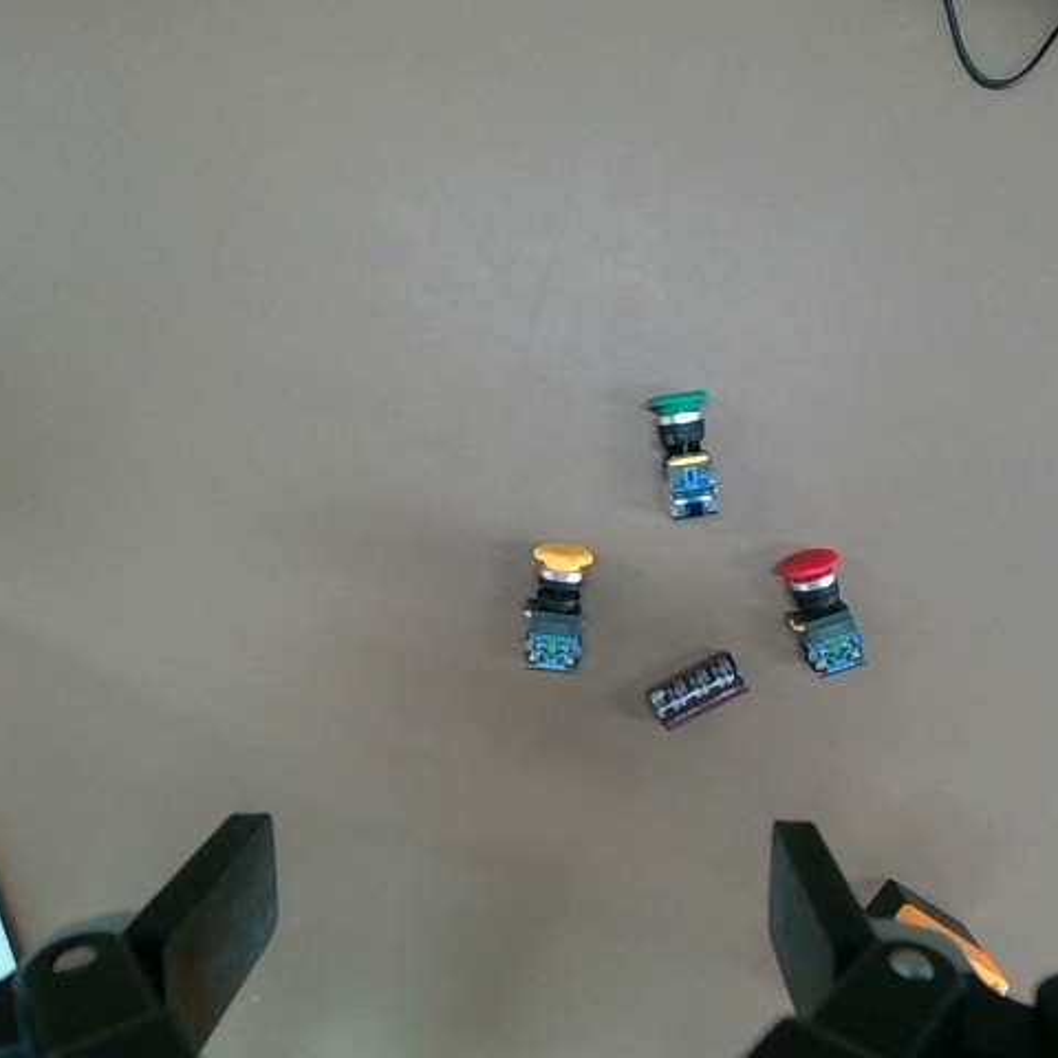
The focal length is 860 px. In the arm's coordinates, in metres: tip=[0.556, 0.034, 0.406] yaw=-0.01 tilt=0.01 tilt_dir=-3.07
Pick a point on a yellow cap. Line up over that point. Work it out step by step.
Yellow cap: pixel (560, 556)
Spot straight below the gripper: (570, 556)
Offset right in the image ≈ -0.006 m
Offset up in the image ≈ 0.000 m
Image right, in the arm's axes = (cos(yaw), sin(yaw)) = (cos(-0.01), sin(-0.01)) = (1.000, -0.010)
Image up, in the arm's axes = (-sin(yaw), cos(yaw)) = (0.010, 1.000)
Move = offset right × image right + offset up × image up = -0.006 × (1.000, -0.010) + 0.000 × (0.010, 1.000) = (-0.006, 0.000) m
New position = tip + move = (0.556, 0.034) + (-0.006, 0.000) = (0.550, 0.034) m
Distance to move = √((-0.006)² + 0.000²) = 0.006 m
Lined up before moving (within 0.02 m)? 0.006 < 0.02, so yes
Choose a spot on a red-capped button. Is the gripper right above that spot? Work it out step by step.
Red-capped button: pixel (814, 563)
Spot straight below the gripper: (570, 556)
Offset right in the image ≈ 0.157 m
Offset up in the image ≈ -0.007 m
Image right, in the arm's axes = (cos(yaw), sin(yaw)) = (cos(-0.01), sin(-0.01)) = (1.000, -0.010)
Image up, in the arm's axes = (-sin(yaw), cos(yaw)) = (0.010, 1.000)
Move = offset right × image right + offset up × image up = 0.157 × (1.000, -0.010) + (-0.007) × (0.010, 1.000) = (0.157, -0.009) m
New position = tip + move = (0.556, 0.034) + (0.157, -0.009) = (0.713, 0.025) m
Distance to move = √(0.157² + (-0.009)²) = 0.157 m
Lined up (within 0.02 m)? 0.157 ≥ 0.02, so no
